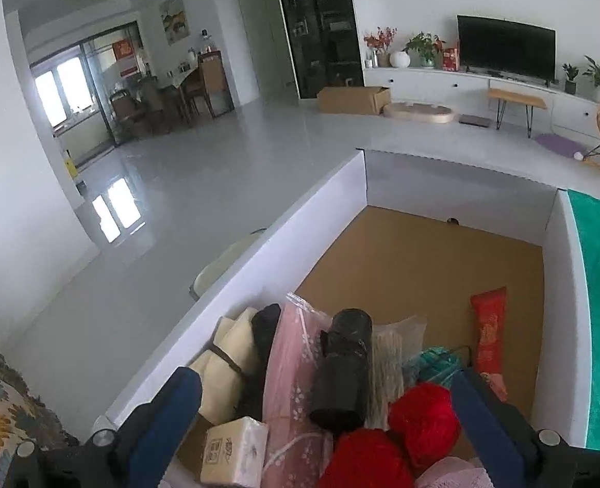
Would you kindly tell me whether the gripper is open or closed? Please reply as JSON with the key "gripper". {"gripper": "open"}
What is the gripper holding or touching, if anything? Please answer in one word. Nothing
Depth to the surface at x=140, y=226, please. 2.1 m.
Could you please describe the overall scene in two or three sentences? A large, shallow white-sided box with a brown base sits in the foreground, holding assorted items such as a pink patterned package, a dark cylindrical bundle, red balls that look like yarn and a folded cream cloth. Behind it is a bright home with a glossy pale floor, a television on a long white cabinet with plants, and a dining table with chairs near a window.
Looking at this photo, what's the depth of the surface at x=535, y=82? Its depth is about 1.9 m.
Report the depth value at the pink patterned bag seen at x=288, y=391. Roughly 0.2 m from the viewpoint.
